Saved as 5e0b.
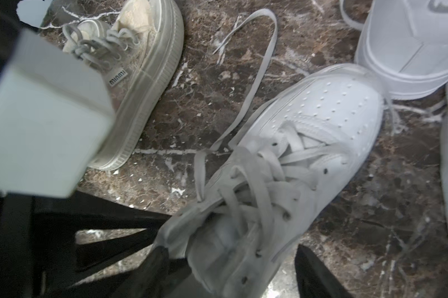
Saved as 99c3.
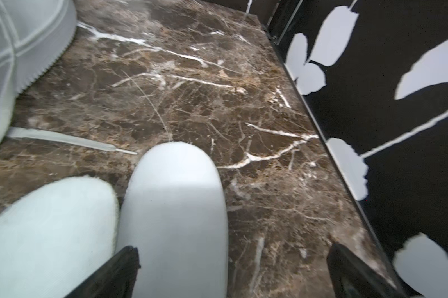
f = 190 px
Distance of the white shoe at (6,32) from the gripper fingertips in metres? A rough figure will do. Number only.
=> 0.22
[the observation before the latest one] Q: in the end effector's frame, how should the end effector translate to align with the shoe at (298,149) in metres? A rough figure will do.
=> right: 0.05 / up: 0.03
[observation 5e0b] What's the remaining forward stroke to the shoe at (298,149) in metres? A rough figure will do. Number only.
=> 0.06
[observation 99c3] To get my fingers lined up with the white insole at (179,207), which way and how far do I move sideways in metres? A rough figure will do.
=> left: 0.04
